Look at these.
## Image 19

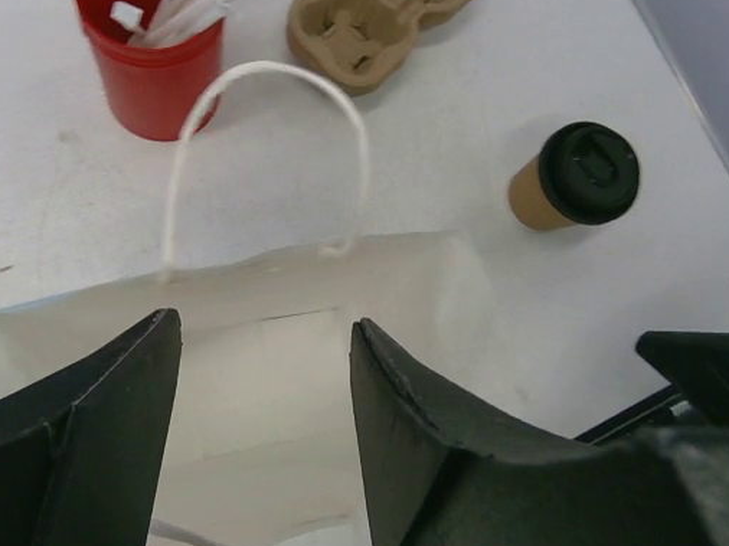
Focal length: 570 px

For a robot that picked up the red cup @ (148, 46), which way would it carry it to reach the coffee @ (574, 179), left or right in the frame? right
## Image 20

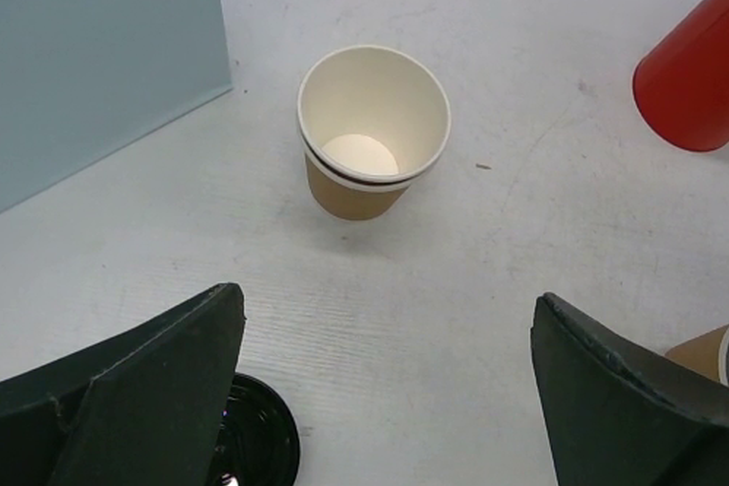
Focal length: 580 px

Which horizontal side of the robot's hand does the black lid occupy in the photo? left
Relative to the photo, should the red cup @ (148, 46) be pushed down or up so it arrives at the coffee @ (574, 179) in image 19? down
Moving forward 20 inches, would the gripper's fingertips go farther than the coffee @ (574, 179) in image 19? Yes.
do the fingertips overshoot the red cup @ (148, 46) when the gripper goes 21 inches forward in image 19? Yes.
